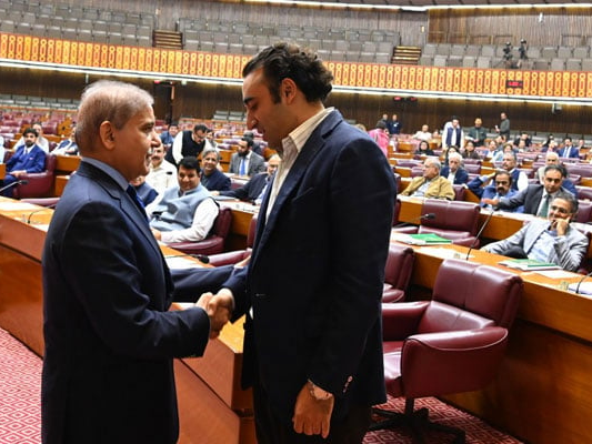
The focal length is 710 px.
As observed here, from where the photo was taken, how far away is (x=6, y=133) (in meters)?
12.3

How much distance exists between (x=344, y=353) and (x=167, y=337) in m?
0.35

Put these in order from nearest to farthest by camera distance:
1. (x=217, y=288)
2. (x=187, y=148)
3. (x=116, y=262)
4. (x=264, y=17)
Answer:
(x=116, y=262) < (x=217, y=288) < (x=187, y=148) < (x=264, y=17)

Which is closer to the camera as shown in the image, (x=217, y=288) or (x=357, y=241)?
(x=357, y=241)

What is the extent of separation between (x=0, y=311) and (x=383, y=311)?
247 centimetres

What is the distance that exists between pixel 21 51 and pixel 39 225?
18134 millimetres

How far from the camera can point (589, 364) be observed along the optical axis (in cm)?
282

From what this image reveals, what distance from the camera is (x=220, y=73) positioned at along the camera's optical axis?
71.0ft

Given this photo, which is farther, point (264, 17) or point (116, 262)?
point (264, 17)

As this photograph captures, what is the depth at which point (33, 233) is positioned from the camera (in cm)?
376

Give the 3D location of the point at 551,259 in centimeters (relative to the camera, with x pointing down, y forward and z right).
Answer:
(22, 427, 152)

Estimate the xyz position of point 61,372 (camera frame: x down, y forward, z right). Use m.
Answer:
(0.29, 1.37, -0.45)

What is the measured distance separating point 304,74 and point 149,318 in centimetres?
60

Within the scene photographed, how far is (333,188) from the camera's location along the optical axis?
1.41 metres

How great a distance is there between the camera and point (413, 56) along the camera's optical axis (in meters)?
23.0

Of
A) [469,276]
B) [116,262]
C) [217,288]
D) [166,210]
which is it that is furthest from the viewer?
[166,210]

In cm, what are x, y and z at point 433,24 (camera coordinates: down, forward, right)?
(-678, 2464, 473)

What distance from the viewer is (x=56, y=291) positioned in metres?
1.36

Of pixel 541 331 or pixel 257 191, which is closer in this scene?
pixel 541 331

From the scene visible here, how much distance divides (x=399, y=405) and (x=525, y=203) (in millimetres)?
3724

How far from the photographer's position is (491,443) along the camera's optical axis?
3.06 m

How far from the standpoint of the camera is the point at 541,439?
3.00 meters

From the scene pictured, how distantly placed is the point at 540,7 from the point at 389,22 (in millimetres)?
4930
